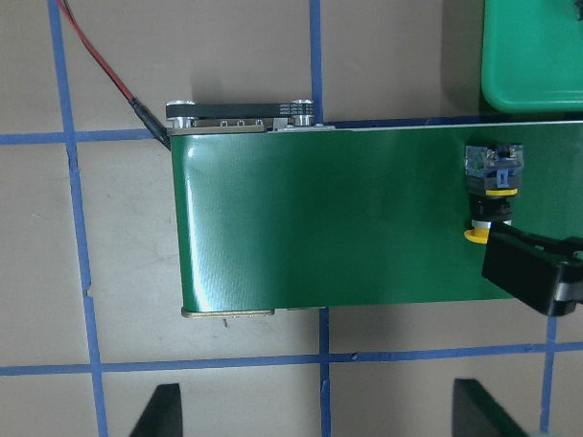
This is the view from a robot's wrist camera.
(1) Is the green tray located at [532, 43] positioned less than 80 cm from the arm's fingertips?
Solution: Yep.
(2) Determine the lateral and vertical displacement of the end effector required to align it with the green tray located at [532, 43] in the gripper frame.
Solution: Right by 22.1 cm, up by 20.3 cm.
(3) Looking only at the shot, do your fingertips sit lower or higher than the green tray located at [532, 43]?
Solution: Lower.
